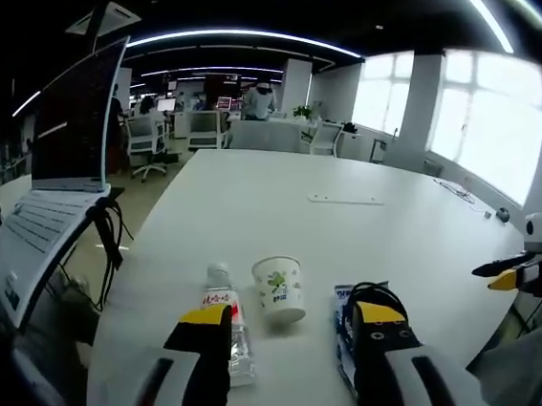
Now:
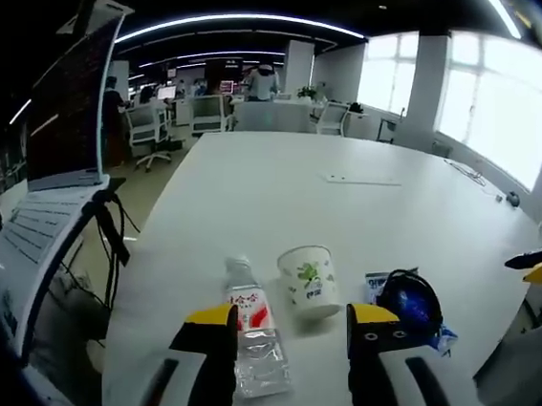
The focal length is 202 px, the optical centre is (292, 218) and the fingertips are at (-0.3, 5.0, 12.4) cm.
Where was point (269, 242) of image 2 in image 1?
[249, 251]
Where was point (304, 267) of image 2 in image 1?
[273, 274]
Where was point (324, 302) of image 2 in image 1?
[289, 306]
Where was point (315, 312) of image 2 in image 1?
[282, 315]
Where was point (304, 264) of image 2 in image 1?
[274, 272]
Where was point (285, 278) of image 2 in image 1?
[258, 284]
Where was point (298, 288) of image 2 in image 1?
[267, 293]
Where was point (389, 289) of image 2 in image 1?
[354, 300]
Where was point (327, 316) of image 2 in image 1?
[294, 321]
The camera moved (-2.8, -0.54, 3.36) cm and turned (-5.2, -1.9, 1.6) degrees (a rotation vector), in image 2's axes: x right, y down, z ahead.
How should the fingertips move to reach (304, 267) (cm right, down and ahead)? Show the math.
In image 1: (273, 274)
Lens distortion: small
Corrected for the turn = (273, 274) rotated by (5.2, 1.9, -1.6) degrees = (281, 255)
Shift in x = 281 - 304 = -23 px
Pixels from centre = 281 - 292 = -11 px
Depth = (focal length * move right - pixels from centre * move ahead) / shift = (202 * (-2.8) - (-11) * 3.36) / (-23) = (-565.6 - (-36.96)) / (-23) = -528.64 / (-23) = 23.0 cm
Right of the camera = (x - centre x) * depth / focal length = (304 - 292) * 23.0 / 202 = 1.4 cm
Down from the camera = (y - centre y) * depth / focal length = (267 - 218) * 23.0 / 202 = 5.6 cm
From the fingertips = (right, down, depth) - fingertips = (1.4, 5.6, 23.0) - (-0.3, 5.0, 12.4) = (1.7, 0.6, 10.6) cm
Would closing now pinch that exact spot? no
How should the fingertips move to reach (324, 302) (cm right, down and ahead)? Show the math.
In image 1: (289, 306)
Lens distortion: too large to triangulate
Depth ≈ 19.9 cm
Right of the camera ≈ 3.3 cm
Down from the camera ≈ 8.9 cm
From the fingertips = (right, down, depth) - fingertips = (3.3, 8.9, 19.9) - (-0.3, 5.0, 12.4) = (3.6, 3.9, 7.5) cm
Would closing now pinch that exact spot? no
